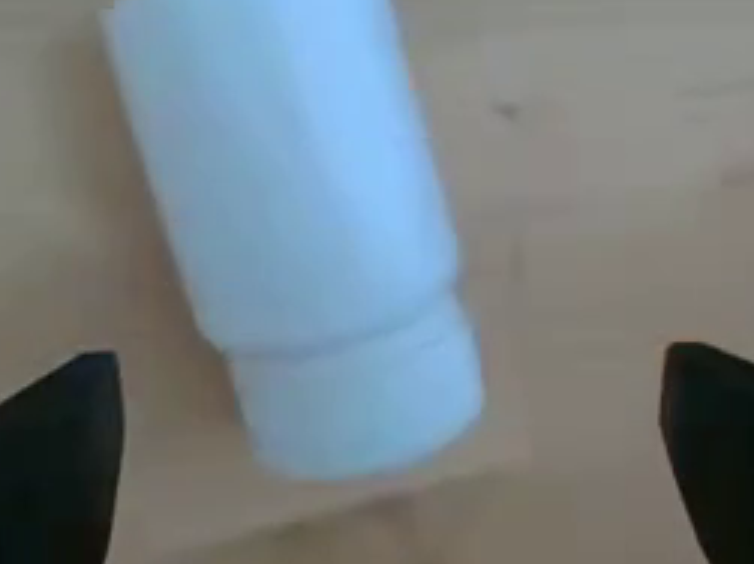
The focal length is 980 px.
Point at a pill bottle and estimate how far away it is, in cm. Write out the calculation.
Location: (295, 199)
Opposite edges: (172, 251), (439, 181)
Apparent size = sqrt((439 - 172)**2 + (251 - 181)**2) = 276 px
Actual size ~ 4.0 cm
Depth = focal length * actual size / apparent size = 980 * 4.0 / 276 = 14.2 cm
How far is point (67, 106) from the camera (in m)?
0.146
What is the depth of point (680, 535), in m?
0.202
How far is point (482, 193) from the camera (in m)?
0.180
